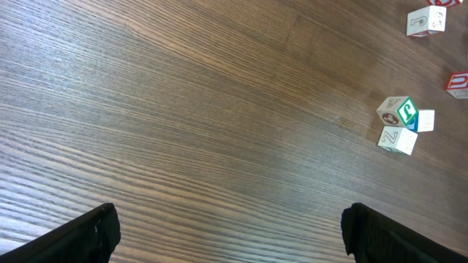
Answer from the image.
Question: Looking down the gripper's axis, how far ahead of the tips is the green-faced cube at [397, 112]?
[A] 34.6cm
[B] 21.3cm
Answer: B

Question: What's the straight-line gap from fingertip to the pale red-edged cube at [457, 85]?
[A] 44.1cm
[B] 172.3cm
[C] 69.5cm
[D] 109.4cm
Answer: A

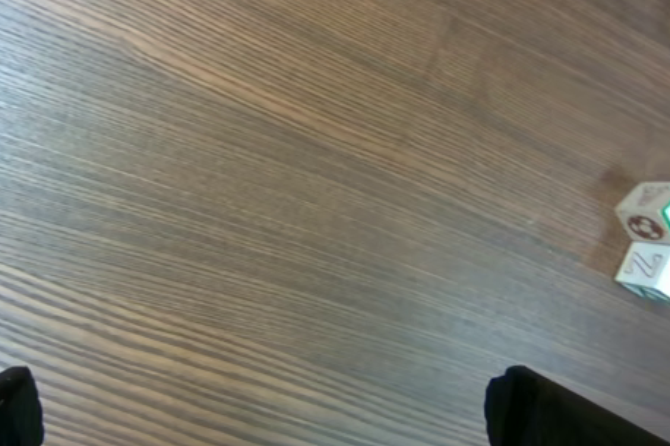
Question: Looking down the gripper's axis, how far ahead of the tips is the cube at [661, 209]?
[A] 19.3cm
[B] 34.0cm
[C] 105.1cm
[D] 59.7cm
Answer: A

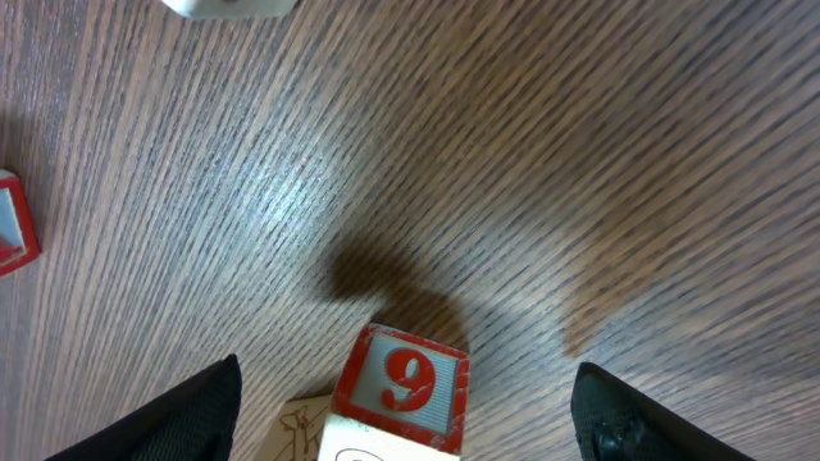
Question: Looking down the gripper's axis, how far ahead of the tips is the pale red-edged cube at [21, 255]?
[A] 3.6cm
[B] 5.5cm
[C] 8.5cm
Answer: A

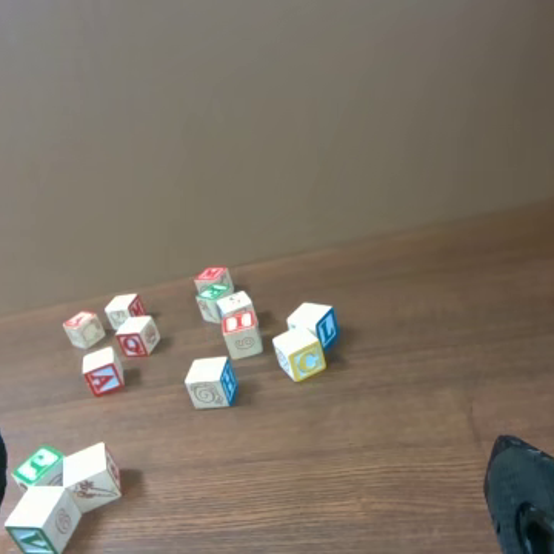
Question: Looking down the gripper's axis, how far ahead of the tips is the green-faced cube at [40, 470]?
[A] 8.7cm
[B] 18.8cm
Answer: B

